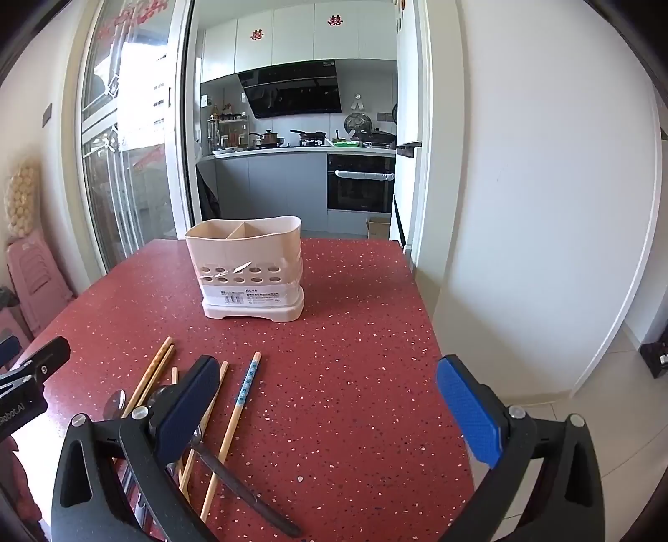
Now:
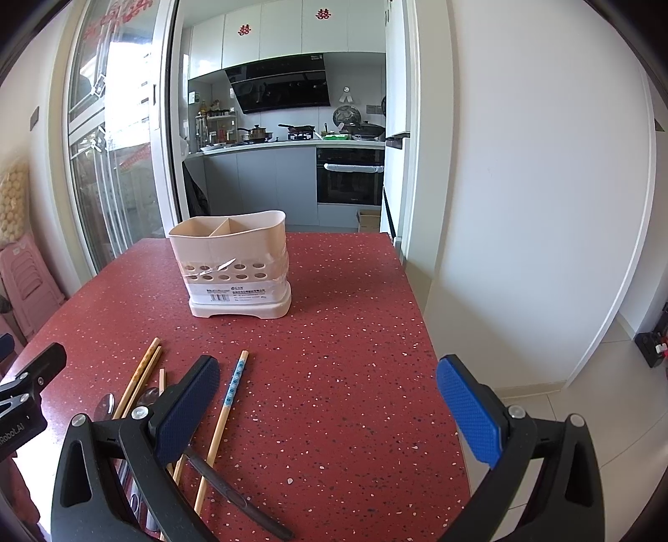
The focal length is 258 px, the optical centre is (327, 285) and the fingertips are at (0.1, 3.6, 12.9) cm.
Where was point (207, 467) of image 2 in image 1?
[218, 464]
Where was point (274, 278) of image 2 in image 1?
[288, 282]
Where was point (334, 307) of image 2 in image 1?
[345, 312]
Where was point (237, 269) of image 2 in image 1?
[253, 272]
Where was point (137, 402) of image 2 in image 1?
[149, 399]
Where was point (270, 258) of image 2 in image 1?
[285, 262]
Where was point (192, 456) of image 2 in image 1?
[203, 453]
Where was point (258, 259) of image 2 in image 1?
[273, 263]
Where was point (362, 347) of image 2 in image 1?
[372, 352]
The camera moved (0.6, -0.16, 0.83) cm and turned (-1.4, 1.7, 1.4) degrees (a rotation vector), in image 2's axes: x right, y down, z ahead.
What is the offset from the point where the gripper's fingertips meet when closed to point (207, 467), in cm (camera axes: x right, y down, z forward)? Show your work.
In image 1: (218, 464)
Lens distortion: too large to triangulate
Depth by eye ~ 15.1 cm
Right of the camera ~ -9.7 cm
Down from the camera ~ 14.6 cm
From the fingertips = (right, down, depth) - fingertips = (-9.7, 14.6, 15.1) - (0.1, 3.6, 12.9) = (-9.8, 11.0, 2.2) cm
Would closing now pinch that exact spot? no
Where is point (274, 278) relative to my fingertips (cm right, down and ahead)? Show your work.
In image 1: (288, 282)
Lens distortion: small
Corrected for the turn = (288, 282) rotated by (1.4, -1.7, -1.4) degrees = (280, 277)
Disparity in x = 280 - 274 = 6 px, too small to triangulate
Depth by eye ~ 30.6 cm
Right of the camera ~ -6.5 cm
Down from the camera ~ -0.8 cm
From the fingertips = (right, down, depth) - fingertips = (-6.5, -0.8, 30.6) - (0.1, 3.6, 12.9) = (-6.6, -4.4, 17.7) cm
Would closing now pinch that exact spot? no
